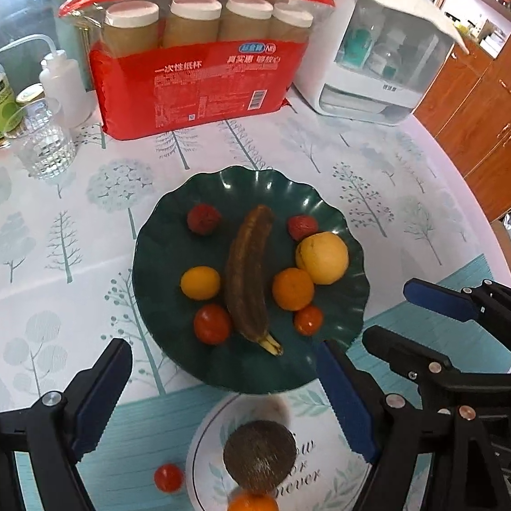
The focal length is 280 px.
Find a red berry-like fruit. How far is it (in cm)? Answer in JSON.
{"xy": [203, 219], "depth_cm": 27.5}
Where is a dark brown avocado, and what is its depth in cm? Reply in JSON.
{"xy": [258, 454], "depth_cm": 17.5}
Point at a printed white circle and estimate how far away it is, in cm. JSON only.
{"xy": [324, 483], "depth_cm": 21.1}
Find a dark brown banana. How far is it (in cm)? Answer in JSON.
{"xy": [243, 270], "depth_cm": 24.2}
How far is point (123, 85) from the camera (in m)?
0.246
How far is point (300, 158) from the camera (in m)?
0.361
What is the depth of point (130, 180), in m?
0.316
